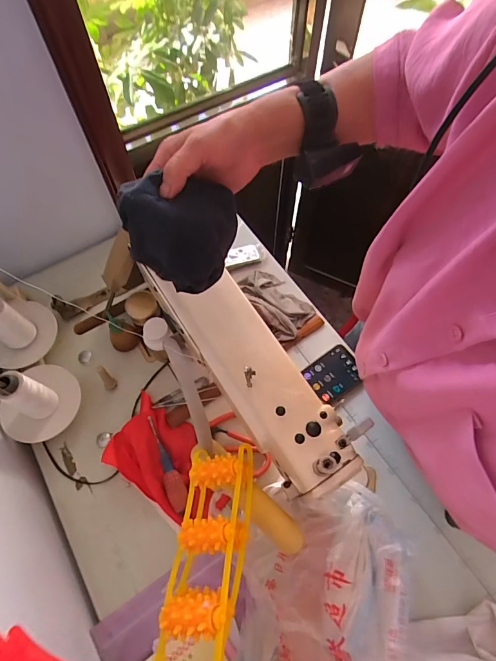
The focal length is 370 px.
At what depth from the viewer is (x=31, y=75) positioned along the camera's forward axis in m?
0.527

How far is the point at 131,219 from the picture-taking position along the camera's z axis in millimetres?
339

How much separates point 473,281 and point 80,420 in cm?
58.9

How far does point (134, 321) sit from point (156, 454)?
0.216 m

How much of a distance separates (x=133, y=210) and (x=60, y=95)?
1.213 ft

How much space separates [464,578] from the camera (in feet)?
1.672

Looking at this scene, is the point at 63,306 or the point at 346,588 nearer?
the point at 346,588

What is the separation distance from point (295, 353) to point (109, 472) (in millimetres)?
355

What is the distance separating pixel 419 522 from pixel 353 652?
0.203 m

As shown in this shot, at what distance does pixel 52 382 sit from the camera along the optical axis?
1.950 ft

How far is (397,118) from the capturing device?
1.280ft

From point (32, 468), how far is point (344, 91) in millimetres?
647

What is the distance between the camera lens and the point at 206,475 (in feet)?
1.378

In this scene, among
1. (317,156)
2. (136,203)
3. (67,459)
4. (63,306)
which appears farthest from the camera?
(63,306)

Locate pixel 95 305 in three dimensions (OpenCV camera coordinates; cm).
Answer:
(-28.8, -4.7, 70.4)

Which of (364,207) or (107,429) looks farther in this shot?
(364,207)

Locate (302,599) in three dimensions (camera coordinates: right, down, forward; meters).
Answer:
(0.060, 0.297, 0.414)

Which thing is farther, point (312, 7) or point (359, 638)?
point (312, 7)

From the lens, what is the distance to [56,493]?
566 millimetres

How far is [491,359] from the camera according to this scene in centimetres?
24.0

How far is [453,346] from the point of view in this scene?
27.0 centimetres

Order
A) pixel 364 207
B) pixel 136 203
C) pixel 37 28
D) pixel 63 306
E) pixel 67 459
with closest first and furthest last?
pixel 136 203 → pixel 37 28 → pixel 67 459 → pixel 63 306 → pixel 364 207

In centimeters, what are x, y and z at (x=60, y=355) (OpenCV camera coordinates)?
(-32.3, 4.3, 64.3)
